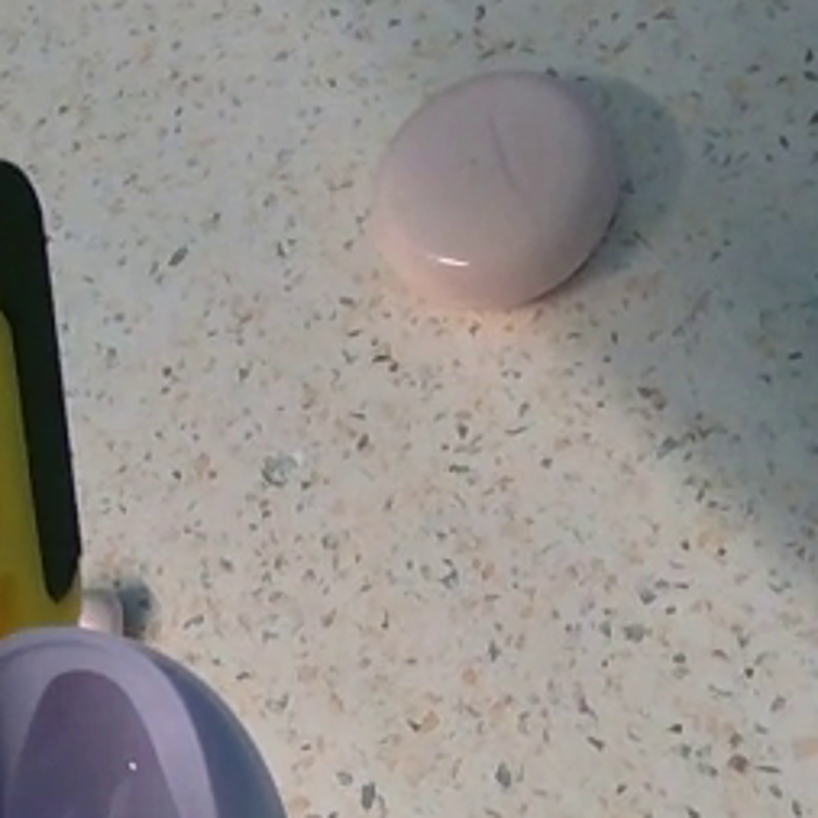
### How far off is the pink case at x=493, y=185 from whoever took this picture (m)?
0.245 m

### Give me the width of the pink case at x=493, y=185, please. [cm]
5.1 cm

